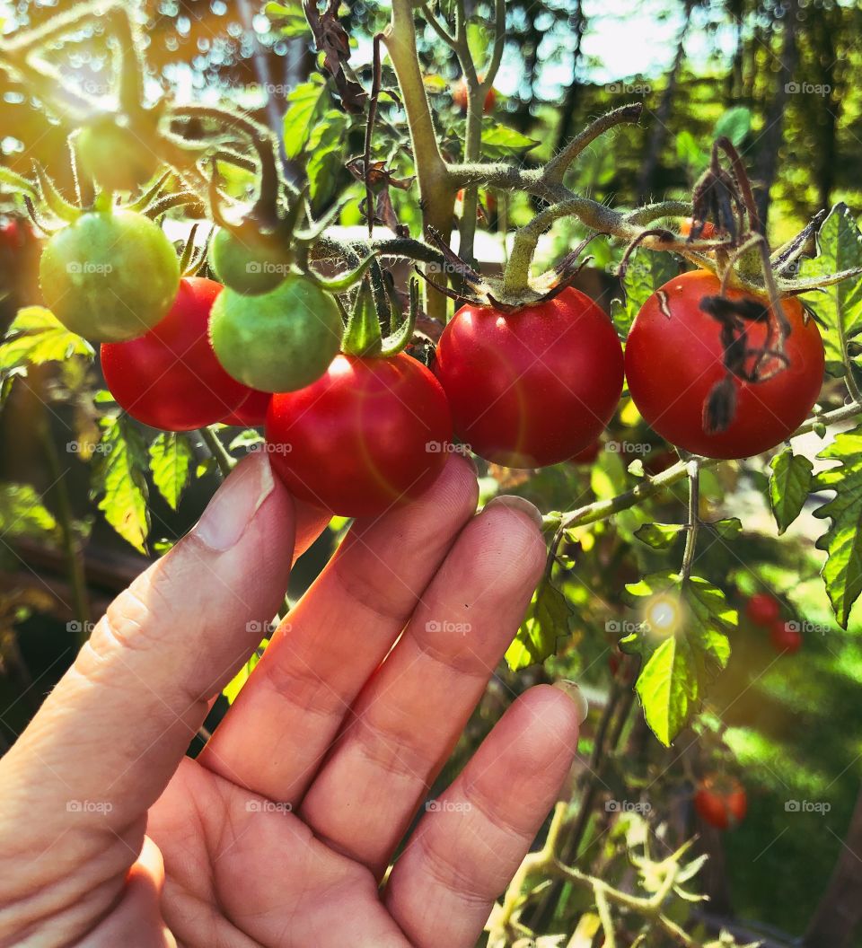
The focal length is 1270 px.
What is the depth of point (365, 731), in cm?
32.9
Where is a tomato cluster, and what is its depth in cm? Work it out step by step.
Position in the image: (399, 400)
Edge pixels: (57, 315), (802, 417)
Size in pixels = sqrt((802 - 57)^2 + (417 - 315)^2) = 752 px
True size ≈ 13.9 cm
Distance = focal length * true size / size in pixels = 1270 * 13.9 / 752 = 23.5 cm
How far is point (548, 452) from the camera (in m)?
0.245
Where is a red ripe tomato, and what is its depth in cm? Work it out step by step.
Position in the image: (698, 367)
Edge pixels: (629, 335), (808, 410)
Size in pixels = sqrt((808 - 629)^2 + (410 - 335)^2) = 194 px
True size ≈ 3.6 cm
Distance = focal length * true size / size in pixels = 1270 * 3.6 / 194 = 23.6 cm
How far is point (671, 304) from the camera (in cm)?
23.4
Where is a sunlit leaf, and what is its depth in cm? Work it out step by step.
Position in the image: (540, 627)
Edge pixels: (517, 671), (559, 592)
Size in pixels = sqrt((559 - 517)^2 + (671 - 592)^2) = 89 px
True size ≈ 2.1 cm
Distance = focal length * true size / size in pixels = 1270 * 2.1 / 89 = 30.0 cm
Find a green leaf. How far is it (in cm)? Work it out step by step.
Position in the image: (678, 646)
Edge pixels: (666, 745), (691, 576)
Size in pixels = sqrt((691 - 666)^2 + (745 - 576)^2) = 171 px
True size ≈ 3.7 cm
Distance = focal length * true size / size in pixels = 1270 * 3.7 / 171 = 27.5 cm
